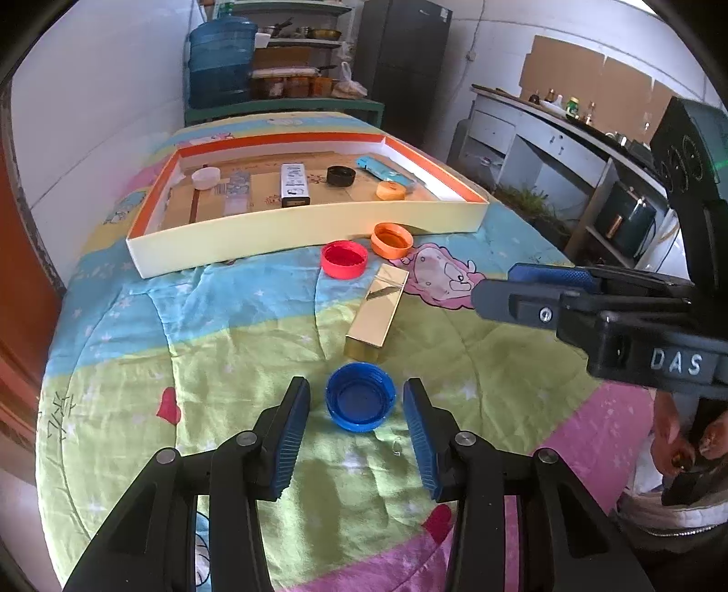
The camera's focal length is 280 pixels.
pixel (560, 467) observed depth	0.06 meters
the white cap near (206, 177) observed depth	0.23 meters
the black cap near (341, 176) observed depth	0.27 meters
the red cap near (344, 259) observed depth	0.19 meters
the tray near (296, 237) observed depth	0.19 meters
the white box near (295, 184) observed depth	0.23 meters
